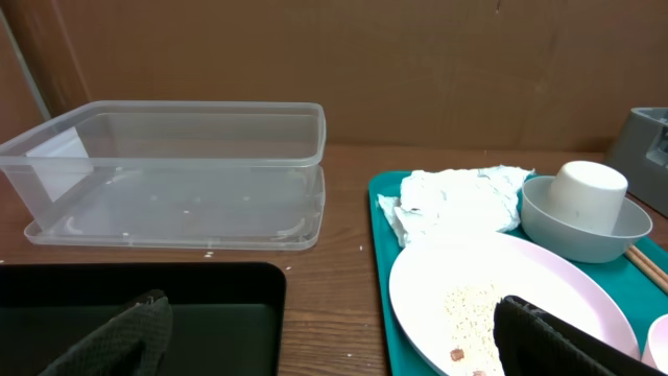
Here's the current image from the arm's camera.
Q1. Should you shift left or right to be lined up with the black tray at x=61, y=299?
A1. left

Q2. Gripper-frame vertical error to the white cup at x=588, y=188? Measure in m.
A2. down by 0.071

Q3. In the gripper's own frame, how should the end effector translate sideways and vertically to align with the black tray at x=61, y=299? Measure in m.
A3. left by 0.232, then down by 0.137

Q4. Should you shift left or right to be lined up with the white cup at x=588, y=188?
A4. right

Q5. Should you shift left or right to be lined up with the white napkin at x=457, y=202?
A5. right

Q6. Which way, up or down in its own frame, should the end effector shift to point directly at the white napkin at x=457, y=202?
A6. down

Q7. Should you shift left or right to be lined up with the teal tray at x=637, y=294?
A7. right

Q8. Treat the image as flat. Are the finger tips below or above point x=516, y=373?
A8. above

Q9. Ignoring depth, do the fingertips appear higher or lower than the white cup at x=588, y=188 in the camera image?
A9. lower

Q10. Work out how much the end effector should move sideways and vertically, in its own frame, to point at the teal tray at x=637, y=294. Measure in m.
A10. right by 0.286, then down by 0.156

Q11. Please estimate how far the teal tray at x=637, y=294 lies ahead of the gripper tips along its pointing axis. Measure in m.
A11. 0.171

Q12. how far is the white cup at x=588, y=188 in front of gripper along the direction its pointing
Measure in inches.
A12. 8.8

